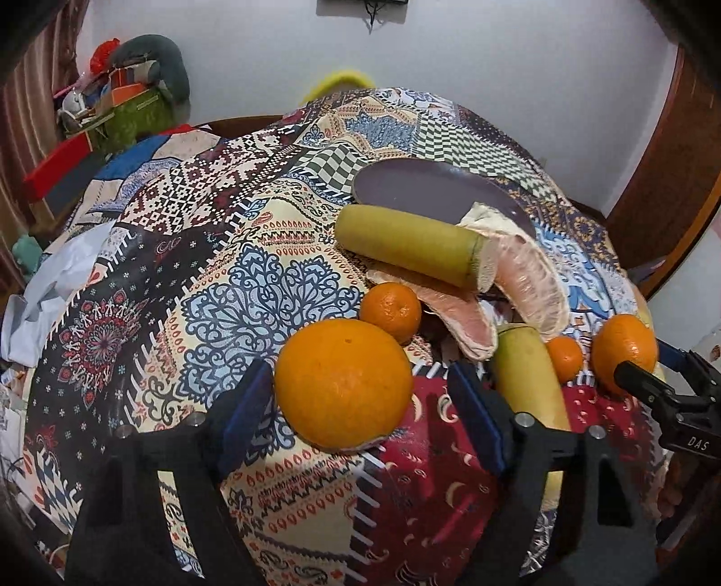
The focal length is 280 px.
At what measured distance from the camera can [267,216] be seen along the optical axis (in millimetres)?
194

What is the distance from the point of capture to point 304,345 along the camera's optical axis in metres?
0.11

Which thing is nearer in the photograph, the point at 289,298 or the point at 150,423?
the point at 150,423

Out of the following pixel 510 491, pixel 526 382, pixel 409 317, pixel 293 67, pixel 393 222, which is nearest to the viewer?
pixel 510 491

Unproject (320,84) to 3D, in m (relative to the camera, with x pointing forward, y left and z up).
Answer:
(1.089, 0.202, 1.021)

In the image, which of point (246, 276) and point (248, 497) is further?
point (246, 276)

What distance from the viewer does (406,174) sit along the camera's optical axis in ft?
0.97

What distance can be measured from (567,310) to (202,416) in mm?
227

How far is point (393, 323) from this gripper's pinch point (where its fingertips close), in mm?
31

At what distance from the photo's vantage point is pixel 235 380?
0.411 feet

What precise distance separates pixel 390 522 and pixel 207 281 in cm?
16.3

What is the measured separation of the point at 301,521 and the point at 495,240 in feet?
0.58

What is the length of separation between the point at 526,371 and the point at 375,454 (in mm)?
89

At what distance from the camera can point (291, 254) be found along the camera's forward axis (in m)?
0.19

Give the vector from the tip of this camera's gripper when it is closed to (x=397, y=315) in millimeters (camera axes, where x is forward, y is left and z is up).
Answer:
(20, -20, 21)

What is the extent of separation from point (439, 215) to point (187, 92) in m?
1.55

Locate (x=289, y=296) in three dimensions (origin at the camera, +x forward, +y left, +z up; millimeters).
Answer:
(169, 45, -4)

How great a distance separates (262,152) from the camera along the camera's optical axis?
0.913 feet

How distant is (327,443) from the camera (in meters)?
0.10

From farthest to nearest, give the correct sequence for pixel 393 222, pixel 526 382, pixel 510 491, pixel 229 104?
pixel 229 104
pixel 393 222
pixel 526 382
pixel 510 491

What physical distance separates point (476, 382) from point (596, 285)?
0.825 ft

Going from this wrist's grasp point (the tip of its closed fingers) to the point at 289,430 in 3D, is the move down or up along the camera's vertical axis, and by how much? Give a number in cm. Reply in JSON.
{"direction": "down", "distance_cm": 3.0}

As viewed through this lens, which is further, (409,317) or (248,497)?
(409,317)

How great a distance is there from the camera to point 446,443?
12.1 centimetres

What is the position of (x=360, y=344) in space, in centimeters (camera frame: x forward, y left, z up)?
(10.9, 0.0, -2.1)

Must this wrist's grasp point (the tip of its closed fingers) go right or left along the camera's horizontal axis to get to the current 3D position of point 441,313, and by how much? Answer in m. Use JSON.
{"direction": "right", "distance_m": 0.046}

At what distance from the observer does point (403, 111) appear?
0.45 metres
